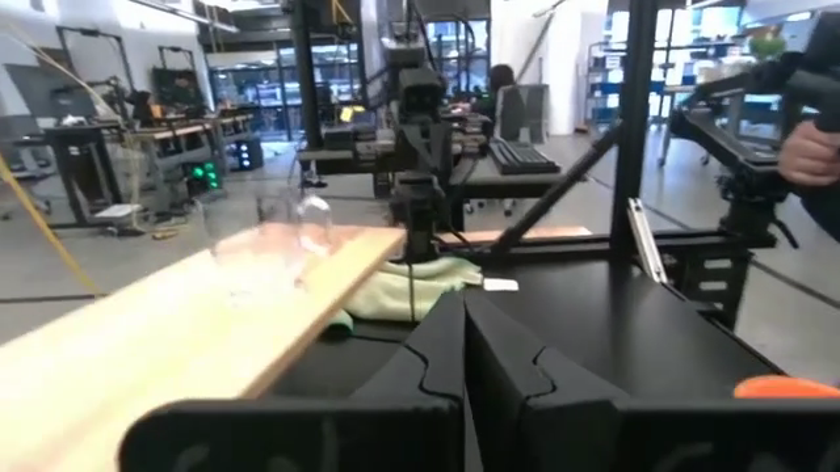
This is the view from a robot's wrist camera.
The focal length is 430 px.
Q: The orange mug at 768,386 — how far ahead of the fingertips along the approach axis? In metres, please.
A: The orange mug at 768,386 is 0.145 m ahead.
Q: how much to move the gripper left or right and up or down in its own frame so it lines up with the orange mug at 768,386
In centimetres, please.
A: You'd move 23.0 cm to the right and 14.0 cm down.
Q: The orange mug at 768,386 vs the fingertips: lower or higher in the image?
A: In the image, the orange mug at 768,386 appears lower than the fingertips.
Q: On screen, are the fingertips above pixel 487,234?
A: No.
